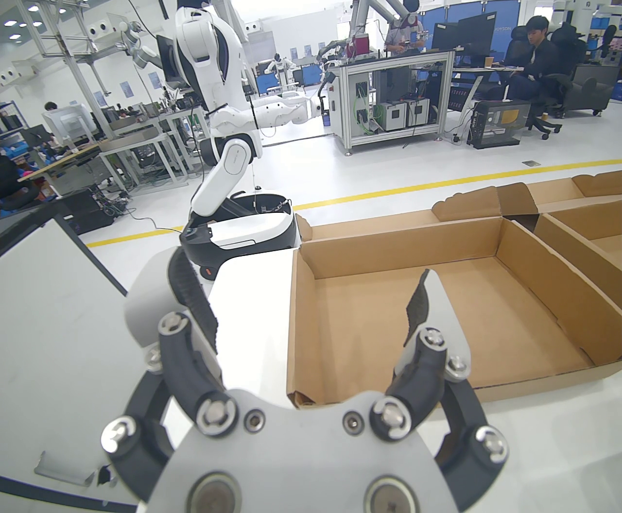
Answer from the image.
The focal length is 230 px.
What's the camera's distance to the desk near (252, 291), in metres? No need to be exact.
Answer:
Looks like 0.40 metres.
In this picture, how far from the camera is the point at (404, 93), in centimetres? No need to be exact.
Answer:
Around 286 centimetres.
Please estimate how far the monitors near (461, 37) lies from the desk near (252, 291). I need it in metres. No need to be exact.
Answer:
Estimated: 3.54 metres.
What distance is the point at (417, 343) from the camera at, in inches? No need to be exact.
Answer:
3 inches.
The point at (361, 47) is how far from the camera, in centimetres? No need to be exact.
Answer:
249 centimetres or so.
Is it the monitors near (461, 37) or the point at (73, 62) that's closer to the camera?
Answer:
It's the monitors near (461, 37).
